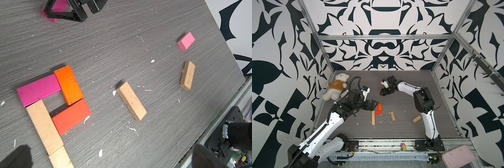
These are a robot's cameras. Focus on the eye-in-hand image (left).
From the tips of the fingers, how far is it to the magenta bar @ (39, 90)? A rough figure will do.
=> 20 cm
